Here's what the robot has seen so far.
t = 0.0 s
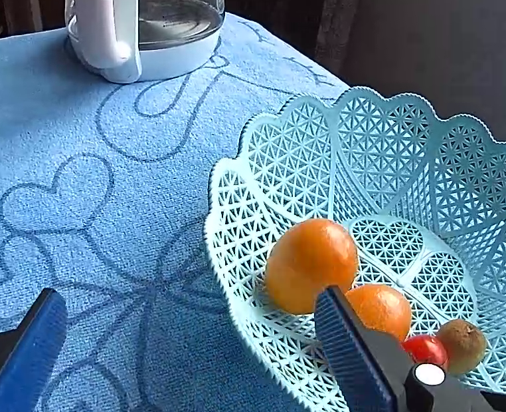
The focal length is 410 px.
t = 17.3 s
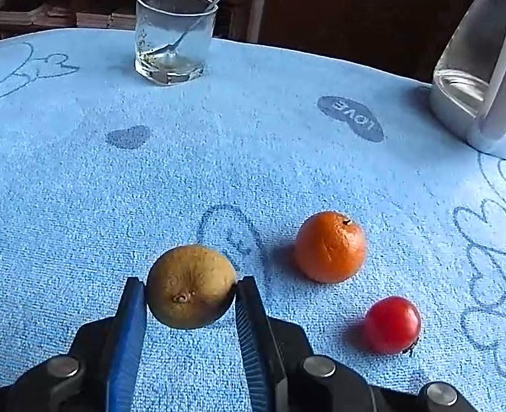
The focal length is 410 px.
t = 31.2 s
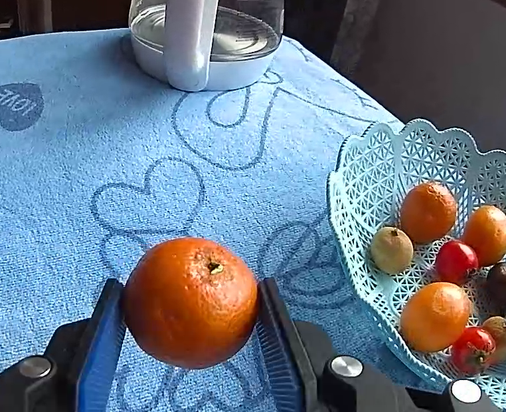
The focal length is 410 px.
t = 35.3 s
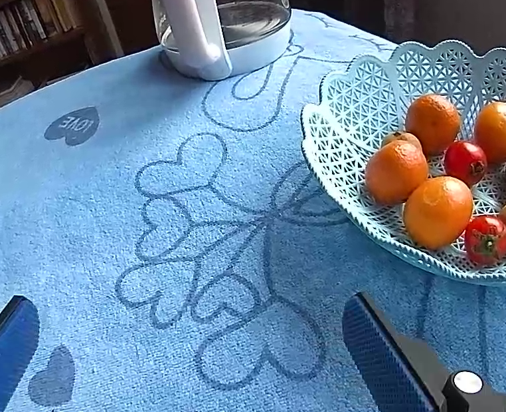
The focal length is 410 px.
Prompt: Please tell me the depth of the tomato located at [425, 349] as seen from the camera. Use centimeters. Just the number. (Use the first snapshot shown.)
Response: 16

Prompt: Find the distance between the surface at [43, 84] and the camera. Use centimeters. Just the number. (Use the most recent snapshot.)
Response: 170

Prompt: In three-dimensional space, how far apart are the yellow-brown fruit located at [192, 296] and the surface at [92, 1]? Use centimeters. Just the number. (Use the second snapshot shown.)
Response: 197

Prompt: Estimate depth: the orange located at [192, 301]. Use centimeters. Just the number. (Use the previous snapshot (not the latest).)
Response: 10

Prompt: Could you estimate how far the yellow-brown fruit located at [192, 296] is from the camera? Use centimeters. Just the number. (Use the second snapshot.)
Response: 11

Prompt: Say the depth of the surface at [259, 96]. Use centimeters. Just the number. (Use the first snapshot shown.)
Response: 33

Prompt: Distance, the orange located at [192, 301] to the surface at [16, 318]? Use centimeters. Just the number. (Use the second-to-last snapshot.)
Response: 13

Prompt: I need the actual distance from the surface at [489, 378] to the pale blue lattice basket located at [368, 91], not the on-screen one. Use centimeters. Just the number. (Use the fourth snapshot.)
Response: 20

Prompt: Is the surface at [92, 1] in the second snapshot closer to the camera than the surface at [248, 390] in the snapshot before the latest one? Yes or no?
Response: no

